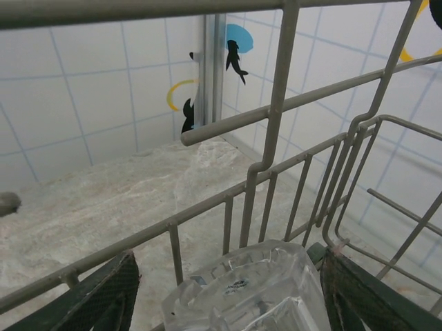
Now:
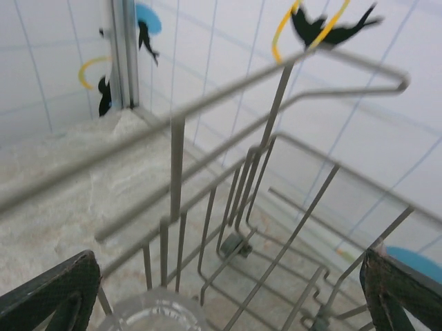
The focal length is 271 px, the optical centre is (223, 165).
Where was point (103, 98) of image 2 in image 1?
[186, 121]
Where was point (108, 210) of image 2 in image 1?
[193, 233]
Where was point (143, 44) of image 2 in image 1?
[230, 65]
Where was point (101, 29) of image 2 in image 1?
[191, 52]
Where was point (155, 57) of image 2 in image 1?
[243, 77]
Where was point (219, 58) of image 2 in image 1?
[321, 69]
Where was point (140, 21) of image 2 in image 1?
[230, 42]
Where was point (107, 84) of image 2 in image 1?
[191, 106]
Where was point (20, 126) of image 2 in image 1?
[111, 145]
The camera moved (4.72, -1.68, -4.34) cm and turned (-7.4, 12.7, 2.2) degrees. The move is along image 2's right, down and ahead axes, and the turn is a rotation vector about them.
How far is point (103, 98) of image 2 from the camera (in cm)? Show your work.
Match in image 1: (186, 121)
Lens distortion: small
With the camera's turn undone = (186, 121) rotated by (7.4, -12.7, -2.2) degrees = (117, 83)
Shift in y = 83 - 98 = -15 px
Pixels from centre = 83 - 165 = -82 px
Depth = (focal length · move down - pixels from centre · move ahead) / shift = (271 · (-1.68) - (-82) · (-4.34)) / (-15) = (-455.28 - 355.88) / (-15) = -811.16 / (-15) = 54.1 cm
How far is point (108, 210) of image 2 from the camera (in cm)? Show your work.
Match in image 1: (193, 233)
Lens distortion: small
With the camera's turn undone = (193, 233) rotated by (7.4, -12.7, -2.2) degrees = (133, 201)
Shift in x = 133 - 108 = 25 px
Pixels from centre = 133 - 223 = -90 px
Depth = (focal length · move right - pixels from centre · move ahead) / shift = (271 · 4.72 - (-90) · (-4.34)) / 25 = (1279.12 - 390.6) / 25 = 888.52 / 25 = 35.5 cm
